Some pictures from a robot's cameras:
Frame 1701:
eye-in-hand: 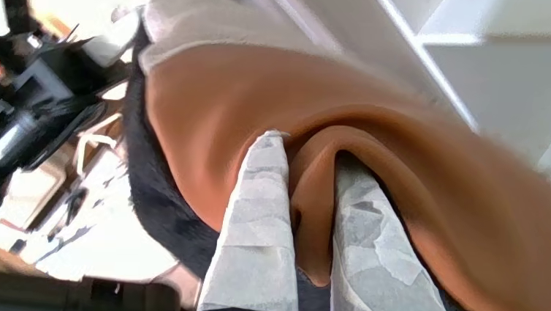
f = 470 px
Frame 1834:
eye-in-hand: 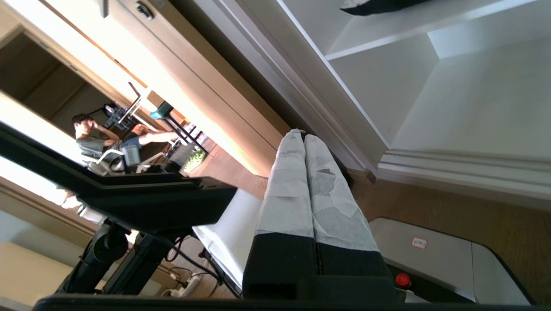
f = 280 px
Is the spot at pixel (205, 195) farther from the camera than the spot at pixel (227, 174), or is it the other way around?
the spot at pixel (227, 174)
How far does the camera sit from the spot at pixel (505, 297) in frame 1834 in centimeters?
44.8 centimetres
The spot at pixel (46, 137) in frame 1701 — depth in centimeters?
44.9 centimetres
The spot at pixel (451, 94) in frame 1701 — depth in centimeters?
86.0 centimetres
